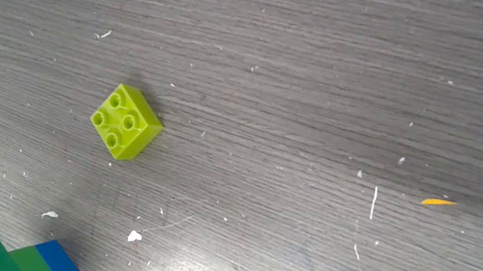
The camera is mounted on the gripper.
What's the actual width across the small lime brick at 127,124? I'd put it at 3.5cm.
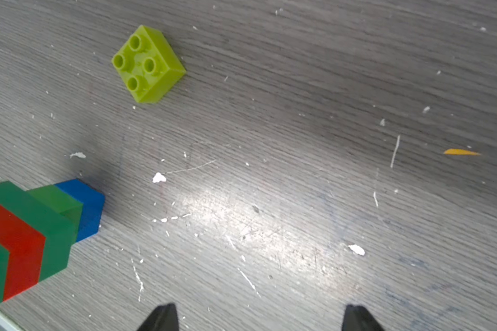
What's the actual width across the lime-green lego brick at 147,64? I'd put it at 3.5cm.
